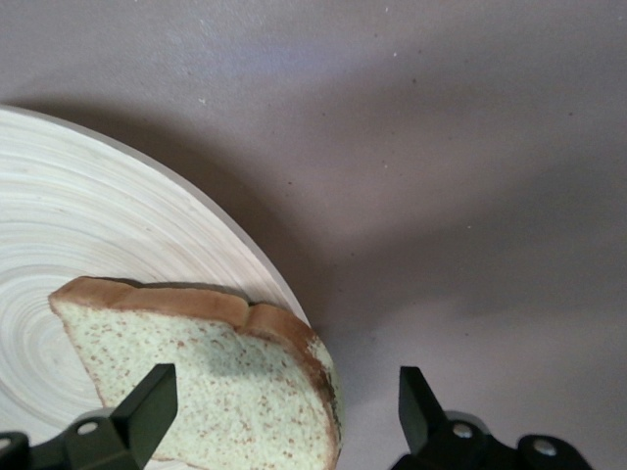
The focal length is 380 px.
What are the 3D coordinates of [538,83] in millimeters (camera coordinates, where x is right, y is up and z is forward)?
(92, 63, 155)

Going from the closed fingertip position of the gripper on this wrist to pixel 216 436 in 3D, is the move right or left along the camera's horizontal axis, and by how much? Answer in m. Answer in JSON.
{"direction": "left", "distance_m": 0.037}

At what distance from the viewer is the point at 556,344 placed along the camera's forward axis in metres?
0.202

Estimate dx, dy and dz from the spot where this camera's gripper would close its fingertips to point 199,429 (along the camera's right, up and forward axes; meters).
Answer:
(-0.045, -0.033, 0.017)

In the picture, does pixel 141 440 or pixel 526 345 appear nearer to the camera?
pixel 141 440

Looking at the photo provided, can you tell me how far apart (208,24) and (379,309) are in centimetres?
15.7

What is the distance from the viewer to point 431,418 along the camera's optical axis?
0.371ft

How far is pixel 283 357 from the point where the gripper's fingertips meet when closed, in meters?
0.021

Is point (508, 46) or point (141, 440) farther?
point (508, 46)

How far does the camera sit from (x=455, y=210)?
0.586ft

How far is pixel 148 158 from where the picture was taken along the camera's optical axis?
14.2 cm

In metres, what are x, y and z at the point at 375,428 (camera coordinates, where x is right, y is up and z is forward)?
(0.037, -0.121, 0.237)

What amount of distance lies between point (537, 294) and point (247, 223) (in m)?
0.152

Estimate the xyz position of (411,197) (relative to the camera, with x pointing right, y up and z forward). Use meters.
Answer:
(0.045, 0.018, 0.178)

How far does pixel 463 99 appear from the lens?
160 millimetres

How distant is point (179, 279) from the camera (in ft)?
0.571

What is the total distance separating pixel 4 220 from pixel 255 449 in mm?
159

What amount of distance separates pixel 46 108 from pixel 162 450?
0.181 m

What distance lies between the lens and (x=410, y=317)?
0.204 metres

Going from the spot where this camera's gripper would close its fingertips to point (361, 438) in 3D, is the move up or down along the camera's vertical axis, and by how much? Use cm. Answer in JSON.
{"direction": "down", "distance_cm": 6.9}

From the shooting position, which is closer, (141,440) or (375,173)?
(141,440)

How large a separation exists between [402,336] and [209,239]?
119 mm

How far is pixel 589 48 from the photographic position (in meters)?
0.149

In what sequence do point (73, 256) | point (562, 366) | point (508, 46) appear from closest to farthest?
point (508, 46)
point (73, 256)
point (562, 366)

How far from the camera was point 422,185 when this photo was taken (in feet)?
0.577

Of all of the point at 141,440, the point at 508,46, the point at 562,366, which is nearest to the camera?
the point at 141,440

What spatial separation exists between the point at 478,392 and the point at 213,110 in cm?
21.0
